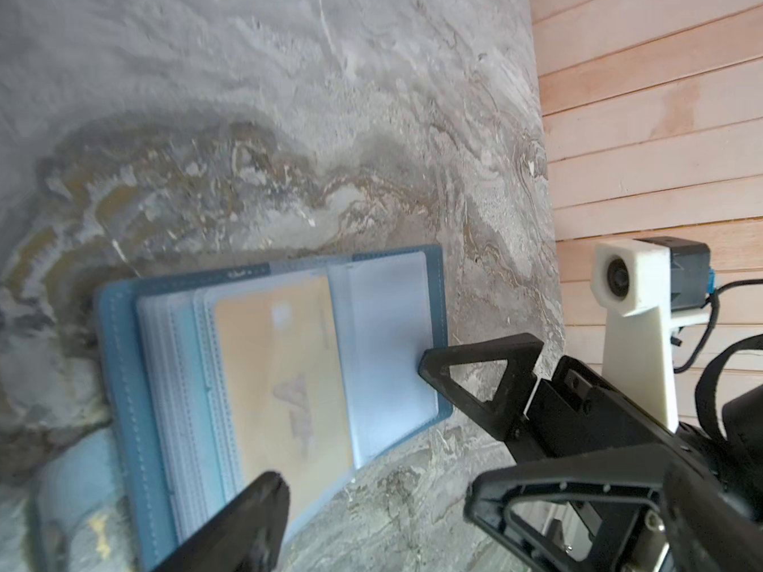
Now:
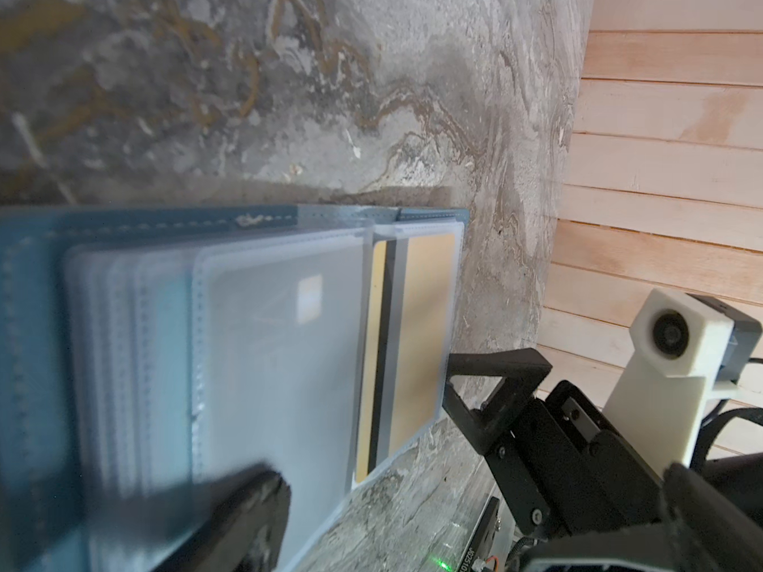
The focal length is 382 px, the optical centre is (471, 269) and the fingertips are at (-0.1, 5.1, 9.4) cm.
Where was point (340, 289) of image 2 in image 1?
[304, 307]
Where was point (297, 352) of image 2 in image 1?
[280, 350]
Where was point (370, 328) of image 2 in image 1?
[339, 335]
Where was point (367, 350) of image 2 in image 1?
[341, 353]
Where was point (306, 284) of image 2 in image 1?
[277, 305]
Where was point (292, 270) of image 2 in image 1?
[264, 298]
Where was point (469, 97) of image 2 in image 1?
[407, 164]
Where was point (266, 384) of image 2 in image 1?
[258, 370]
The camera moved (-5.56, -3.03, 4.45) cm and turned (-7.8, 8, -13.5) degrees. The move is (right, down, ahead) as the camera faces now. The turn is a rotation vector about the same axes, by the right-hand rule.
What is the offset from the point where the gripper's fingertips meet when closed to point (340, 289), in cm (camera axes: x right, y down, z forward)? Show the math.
In image 1: (304, 307)
Lens distortion: small
With the camera's turn undone = (304, 307) rotated by (7.8, -8, 13.5) degrees = (237, 206)
Disparity in x = 237 − 340 = -103 px
Pixels from centre = 237 − 471 = -234 px
Depth = (focal length × move right − pixels from centre × move ahead) ÷ disparity = (382 × (-5.56) − (-234) × 4.45) ÷ (-103) = (-2123.92 − (-1041.3)) ÷ (-103) = -1082.62 ÷ (-103) = 10.5 cm
Right of the camera = (x − centre x) × depth ÷ focal length = (340 − 471) × 10.5 ÷ 382 = -3.6 cm
Down from the camera = (y − centre y) × depth ÷ focal length = (289 − 269) × 10.5 ÷ 382 = 0.5 cm
Offset = (right, down, depth) − fingertips = (-3.6, 0.5, 10.5) − (-0.1, 5.1, 9.4) = (-3.5, -4.6, 1.1) cm
Between the fingers? no
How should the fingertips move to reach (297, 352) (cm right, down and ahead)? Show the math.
In image 1: (280, 350)
Lens distortion: small
With the camera's turn undone = (280, 350) rotated by (7.8, -8, 13.5) degrees = (202, 245)
Disparity in y = 245 − 352 = -107 px
Pixels from centre = 245 − 269 = -24 px
Depth = (focal length × move down − pixels from centre × move ahead) ÷ disparity = (382 × (-3.03) − (-24) × 4.45) ÷ (-107) = (-1157.46 − (-106.8)) ÷ (-107) = -1050.66 ÷ (-107) = 9.8 cm
Right of the camera = (x − centre x) × depth ÷ focal length = (297 − 471) × 9.8 ÷ 382 = -4.5 cm
Down from the camera = (y − centre y) × depth ÷ focal length = (352 − 269) × 9.8 ÷ 382 = 2.1 cm
Offset = (right, down, depth) − fingertips = (-4.5, 2.1, 9.8) − (-0.1, 5.1, 9.4) = (-4.4, -3.0, 0.4) cm
Between the fingers? no
